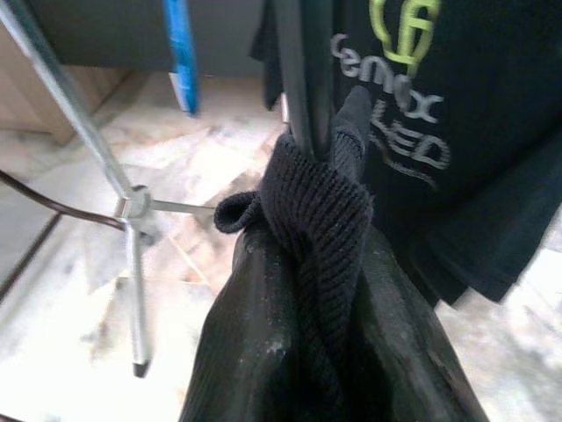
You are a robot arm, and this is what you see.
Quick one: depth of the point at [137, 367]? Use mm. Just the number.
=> 715
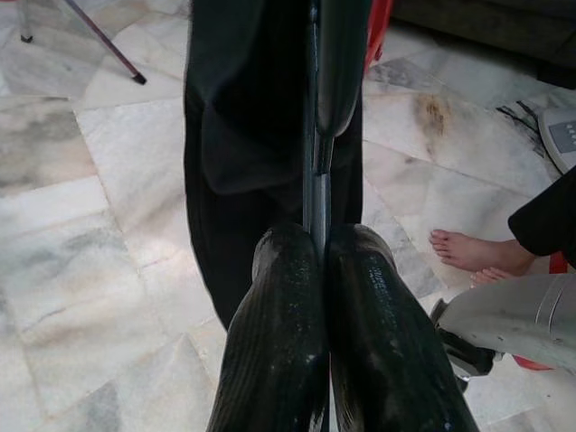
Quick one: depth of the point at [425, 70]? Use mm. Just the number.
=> 1197
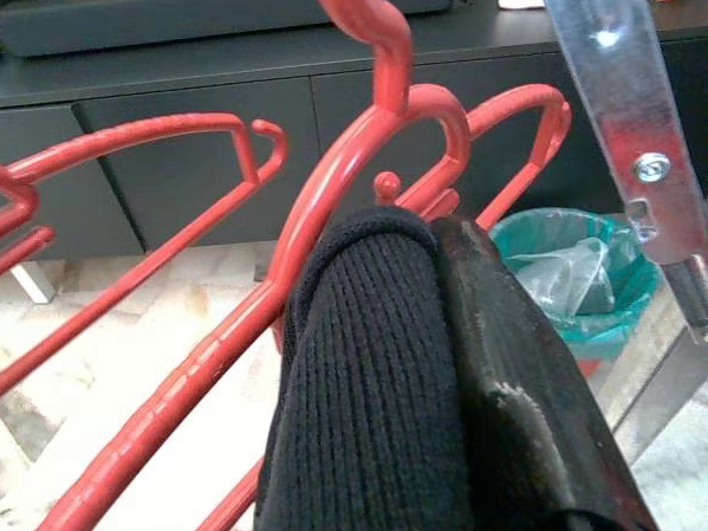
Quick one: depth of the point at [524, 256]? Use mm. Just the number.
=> 778
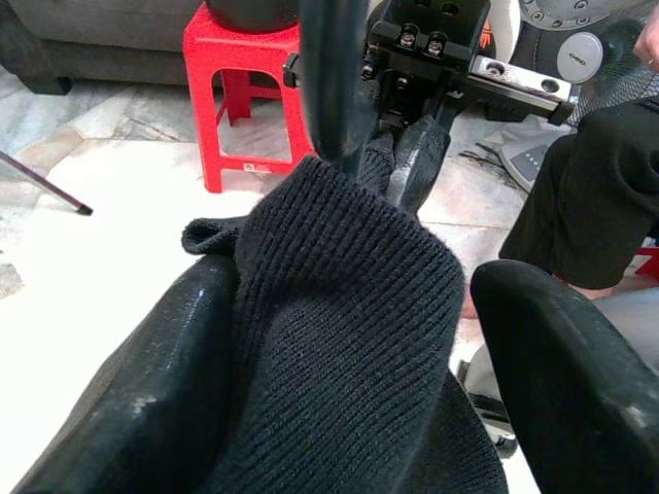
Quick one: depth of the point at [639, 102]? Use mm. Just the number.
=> 599
